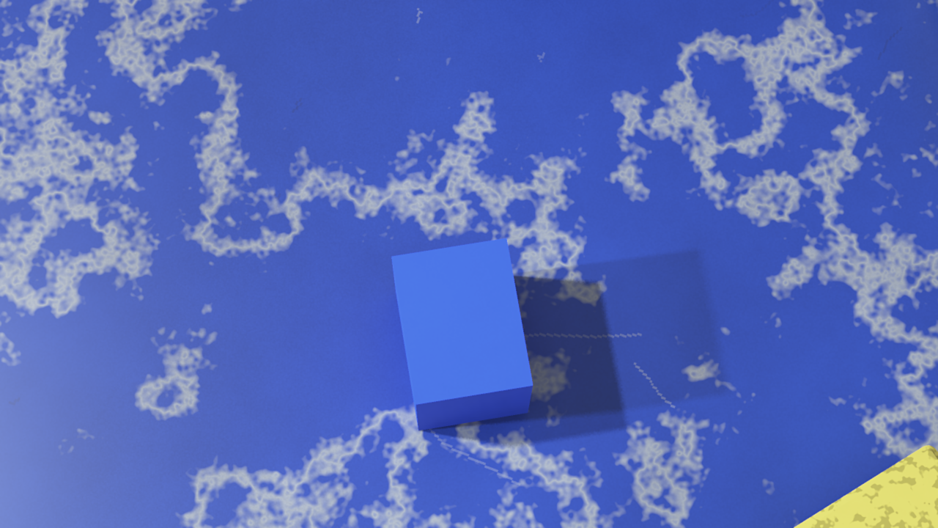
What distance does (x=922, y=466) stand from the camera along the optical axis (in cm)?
58.6

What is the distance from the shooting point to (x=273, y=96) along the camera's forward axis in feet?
2.13

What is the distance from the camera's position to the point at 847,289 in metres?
0.64

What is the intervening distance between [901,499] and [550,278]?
0.13 m

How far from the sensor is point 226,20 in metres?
0.66

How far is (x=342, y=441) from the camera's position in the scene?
62.1 centimetres

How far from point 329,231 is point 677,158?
0.12 metres

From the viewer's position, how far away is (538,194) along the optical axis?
2.107 ft

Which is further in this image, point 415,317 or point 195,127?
point 195,127

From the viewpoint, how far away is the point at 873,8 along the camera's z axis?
660 mm

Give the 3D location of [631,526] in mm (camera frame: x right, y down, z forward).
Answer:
(51, 82, 614)

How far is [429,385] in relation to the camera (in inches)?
22.88

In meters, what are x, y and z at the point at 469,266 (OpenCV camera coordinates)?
(0.000, 0.001, 0.590)

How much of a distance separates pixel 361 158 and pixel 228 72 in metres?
0.05

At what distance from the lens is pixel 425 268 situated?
0.59m

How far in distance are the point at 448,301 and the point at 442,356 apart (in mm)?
17

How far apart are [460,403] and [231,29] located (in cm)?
15.7

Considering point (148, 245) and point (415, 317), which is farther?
point (148, 245)

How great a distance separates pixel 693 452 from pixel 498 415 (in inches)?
2.46

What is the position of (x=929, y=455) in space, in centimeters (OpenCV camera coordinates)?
(13.7, 5.7, 58.7)

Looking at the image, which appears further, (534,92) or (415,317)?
(534,92)
